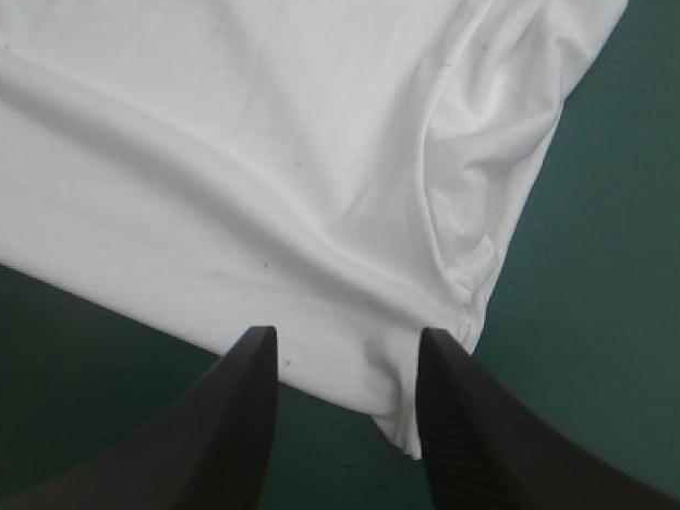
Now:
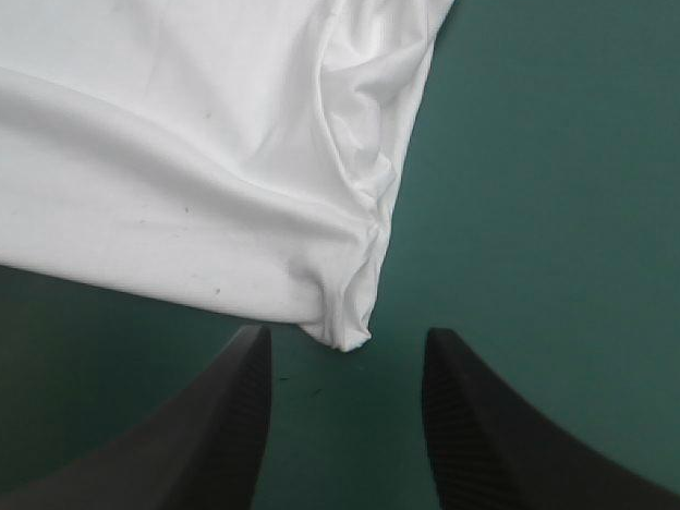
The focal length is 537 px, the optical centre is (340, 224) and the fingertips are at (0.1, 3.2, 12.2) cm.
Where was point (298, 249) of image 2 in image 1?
[378, 331]
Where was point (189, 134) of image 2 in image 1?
[275, 183]
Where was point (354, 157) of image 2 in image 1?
[453, 242]
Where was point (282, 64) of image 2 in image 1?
[383, 115]
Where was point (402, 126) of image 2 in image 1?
[513, 203]
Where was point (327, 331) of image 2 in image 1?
[400, 433]
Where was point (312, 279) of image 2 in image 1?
[389, 372]
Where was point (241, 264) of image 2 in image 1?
[315, 336]
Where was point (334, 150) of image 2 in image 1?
[430, 232]
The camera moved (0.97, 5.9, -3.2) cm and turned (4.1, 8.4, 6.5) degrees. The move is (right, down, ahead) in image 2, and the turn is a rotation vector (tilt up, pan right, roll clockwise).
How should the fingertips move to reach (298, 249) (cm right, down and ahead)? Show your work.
In image 1: (378, 331)
Lens distortion: small
With the camera's turn undone = (378, 331) rotated by (-4.1, -8.4, -6.5) degrees = (314, 371)
Shift in y = 371 - 249 = 122 px
Pixels from centre = 371 - 224 = 147 px
Depth = (focal length · move down - pixels from centre · move ahead) / shift = (537 · 5.9 - 147 · (-3.2)) / 122 = (3168.3 - (-470.4)) / 122 = 3638.7 / 122 = 29.8 cm
Right of the camera = (x - centre x) · depth / focal length = (298 - 340) · 29.8 / 537 = -2.3 cm
Down from the camera = (y - centre y) · depth / focal length = (249 - 224) · 29.8 / 537 = 1.4 cm
From the fingertips = (right, down, depth) - fingertips = (-2.3, 1.4, 29.8) - (0.1, 3.2, 12.2) = (-2.4, -1.8, 17.6) cm
Is that point where the fingertips would close? no
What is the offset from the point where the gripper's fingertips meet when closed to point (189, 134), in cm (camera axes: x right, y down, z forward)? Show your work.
In image 1: (275, 183)
Lens distortion: small
With the camera's turn undone = (275, 183) rotated by (-4.1, -8.4, -6.5) degrees = (191, 233)
Shift in y = 233 - 134 = 99 px
Pixels from centre = 233 - 224 = 9 px
Depth = (focal length · move down - pixels from centre · move ahead) / shift = (537 · 5.9 - 9 · (-3.2)) / 99 = (3168.3 - (-28.8)) / 99 = 3197.1 / 99 = 32.3 cm
Right of the camera = (x - centre x) · depth / focal length = (189 - 340) · 32.3 / 537 = -9.1 cm
Down from the camera = (y - centre y) · depth / focal length = (134 - 224) · 32.3 / 537 = -5.4 cm
From the fingertips = (right, down, depth) - fingertips = (-9.1, -5.4, 32.3) - (0.1, 3.2, 12.2) = (-9.2, -8.6, 20.1) cm
Is that point where the fingertips would close? no
